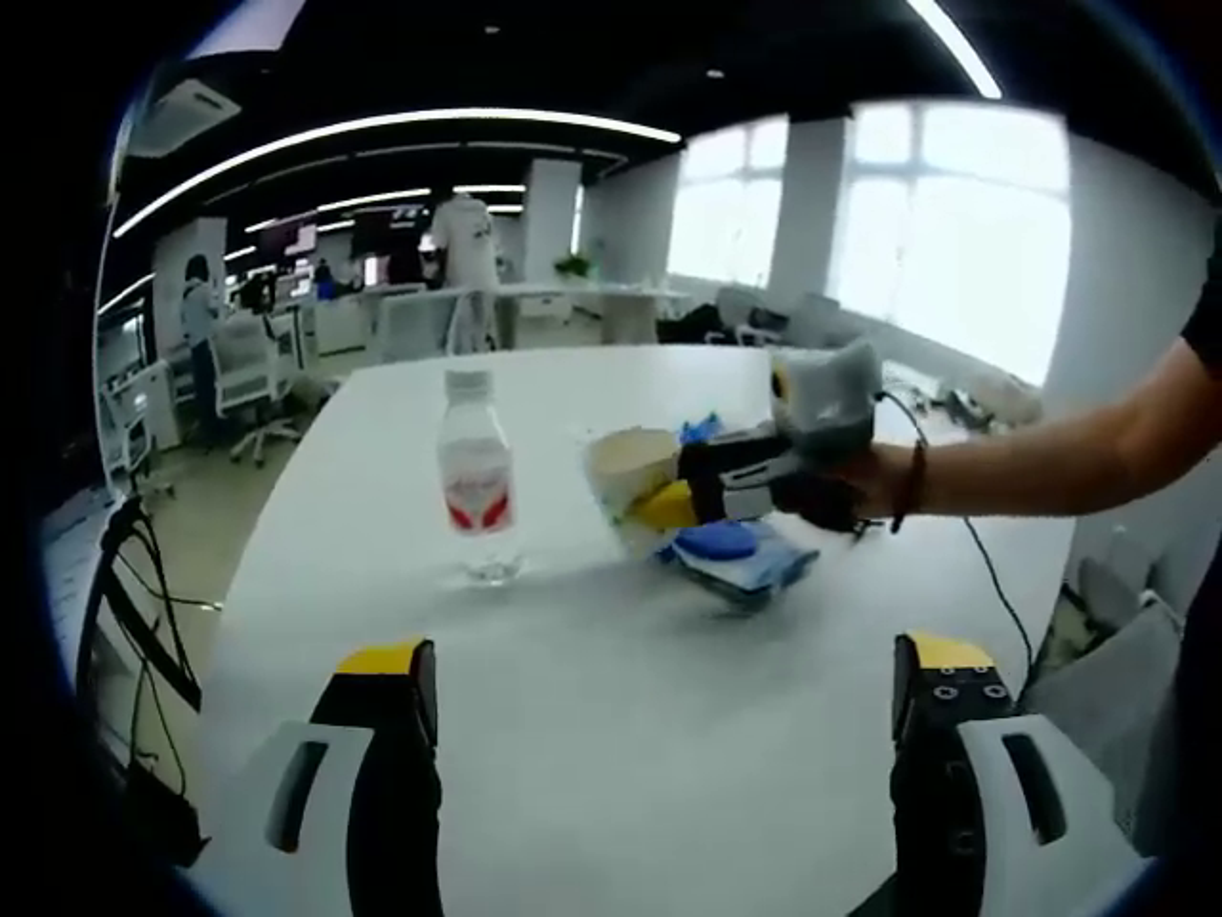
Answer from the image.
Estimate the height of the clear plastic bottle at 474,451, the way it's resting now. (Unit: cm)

approx. 17 centimeters

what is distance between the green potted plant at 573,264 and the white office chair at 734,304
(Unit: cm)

approx. 153 centimeters

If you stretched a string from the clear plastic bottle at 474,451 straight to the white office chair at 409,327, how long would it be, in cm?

approx. 148 centimeters

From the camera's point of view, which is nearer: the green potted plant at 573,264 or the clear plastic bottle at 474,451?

the clear plastic bottle

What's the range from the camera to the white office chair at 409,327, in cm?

approx. 134 centimeters

